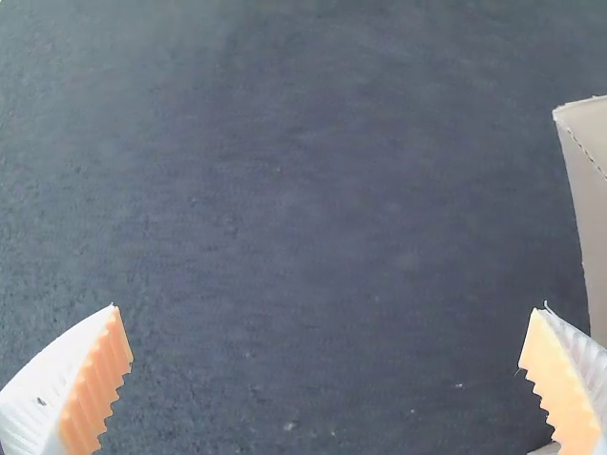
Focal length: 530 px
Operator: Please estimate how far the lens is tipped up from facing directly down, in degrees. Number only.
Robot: 28
